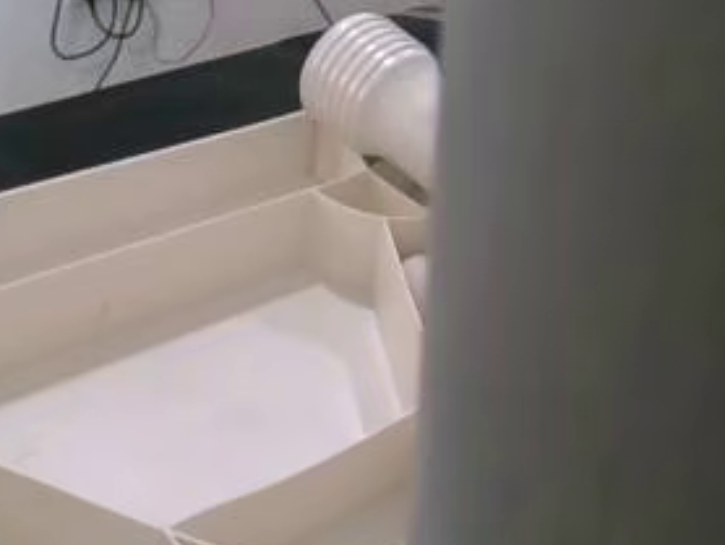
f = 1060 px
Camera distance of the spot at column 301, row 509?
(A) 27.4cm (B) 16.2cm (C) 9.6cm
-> (A) 27.4cm
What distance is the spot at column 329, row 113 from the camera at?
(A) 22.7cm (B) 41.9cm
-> (B) 41.9cm
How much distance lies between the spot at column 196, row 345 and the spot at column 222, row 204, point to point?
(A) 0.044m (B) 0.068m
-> (B) 0.068m
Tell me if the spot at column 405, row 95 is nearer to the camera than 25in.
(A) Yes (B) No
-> (A) Yes
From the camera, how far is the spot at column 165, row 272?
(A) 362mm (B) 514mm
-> (A) 362mm
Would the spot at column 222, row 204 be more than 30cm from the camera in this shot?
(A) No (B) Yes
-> (B) Yes
